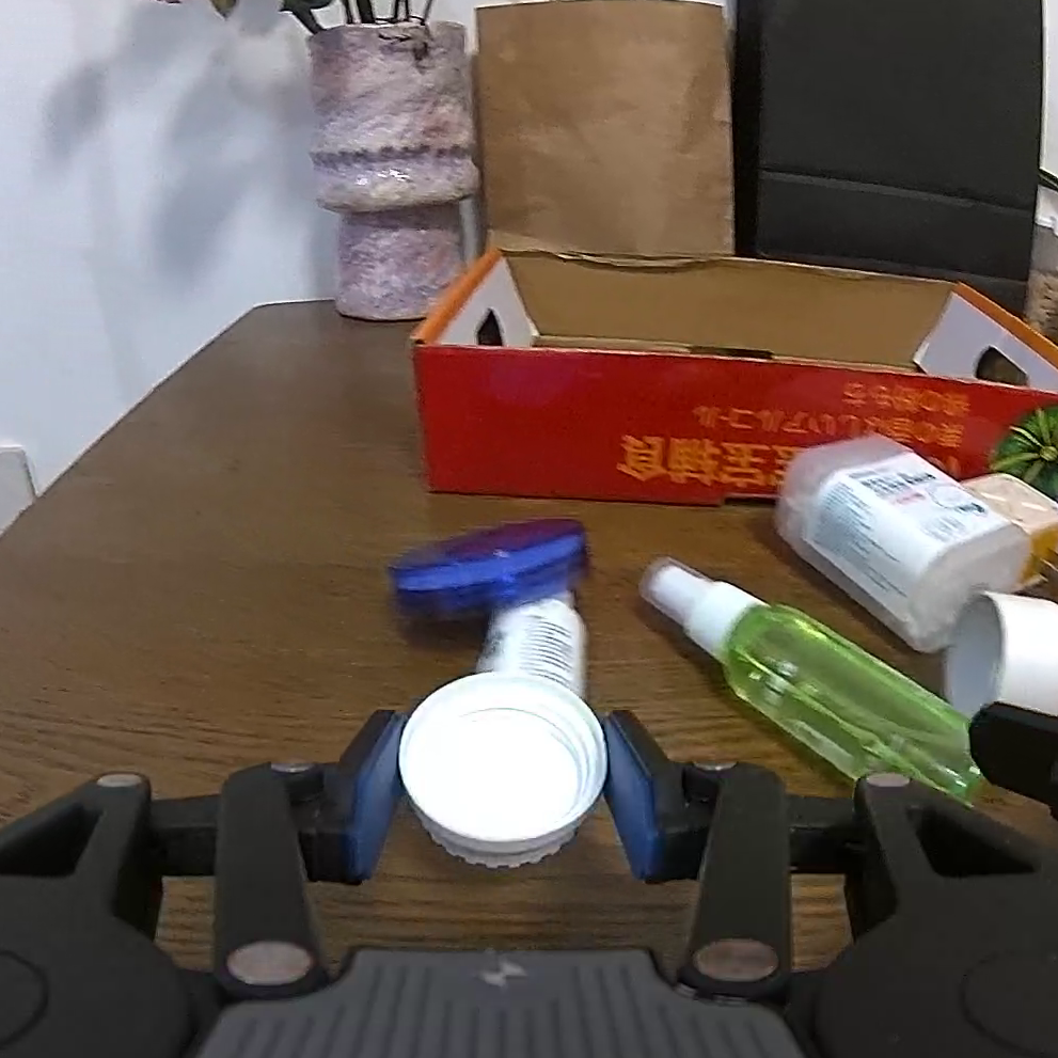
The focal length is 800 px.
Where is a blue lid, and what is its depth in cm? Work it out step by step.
Pixel: (519, 561)
Endpoints: (394, 593), (585, 545)
Size in pixels = sqrt((585 - 394)^2 + (593 - 545)^2) = 197 px
True size: about 6.3 cm
Distance = focal length * true size / size in pixels = 800 * 6.3 / 197 = 25.6 cm
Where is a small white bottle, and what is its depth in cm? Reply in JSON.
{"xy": [869, 512], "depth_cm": 25.8}
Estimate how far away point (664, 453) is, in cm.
33.1
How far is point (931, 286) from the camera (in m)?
0.474
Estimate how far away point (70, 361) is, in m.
0.765
